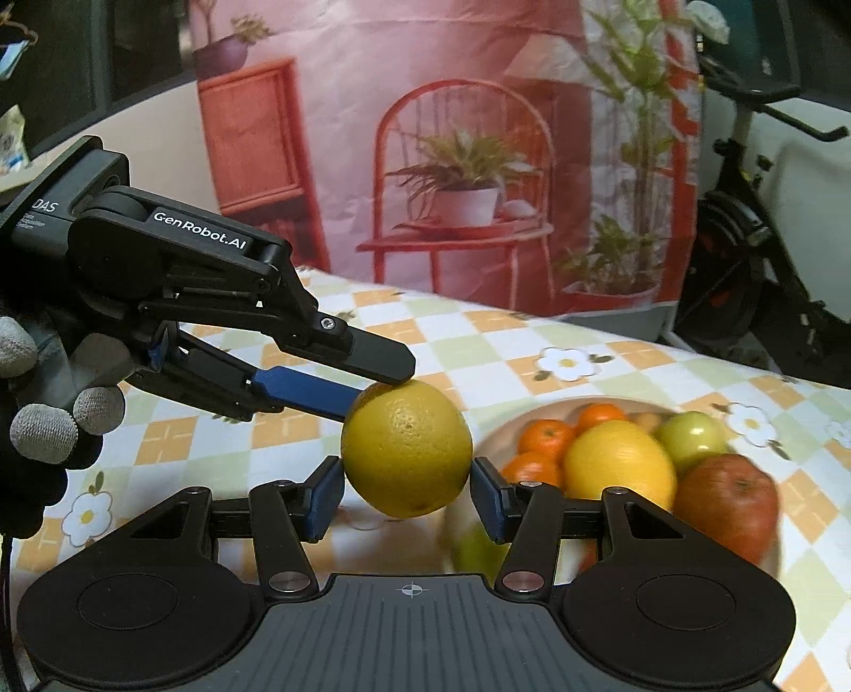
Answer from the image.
**Question:** Quick one: is the yellow lemon @ <406, 445> under 6 centimeters wide?
Options: Yes | No
**Answer:** Yes

**Question:** Quick check: how far is the green apple @ <692, 436> from the yellow lemon @ <406, 445>?
Options: 16.9 centimeters | 9.9 centimeters
**Answer:** 16.9 centimeters

**Question:** Which would the camera see as farther away: the yellow lemon @ <406, 445> or the bowl?
Options: the yellow lemon | the bowl
**Answer:** the bowl

**Question:** Which object, the green apple @ <692, 436> or the exercise bike, has more distance to the camera?
Options: the green apple | the exercise bike
**Answer:** the exercise bike

